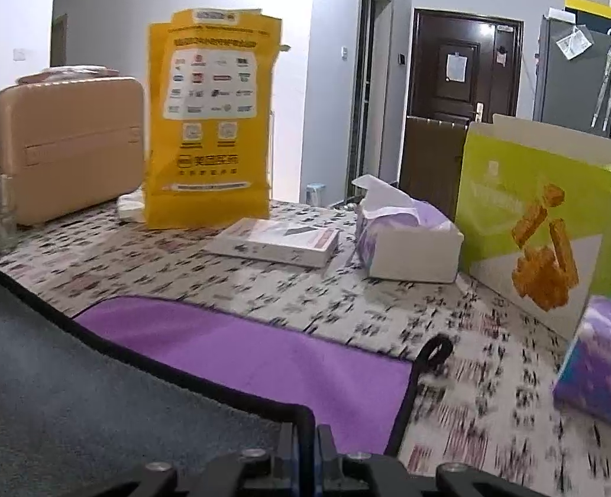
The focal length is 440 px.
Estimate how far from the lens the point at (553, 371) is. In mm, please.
It's roughly 314 mm from the lens.
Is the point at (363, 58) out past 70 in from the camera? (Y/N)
Y
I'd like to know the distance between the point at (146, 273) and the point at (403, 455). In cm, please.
~34.0 cm
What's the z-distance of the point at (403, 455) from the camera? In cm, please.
It's roughly 22.5 cm from the lens.
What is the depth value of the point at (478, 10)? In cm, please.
I'd say 391.1 cm.
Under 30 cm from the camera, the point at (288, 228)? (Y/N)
N
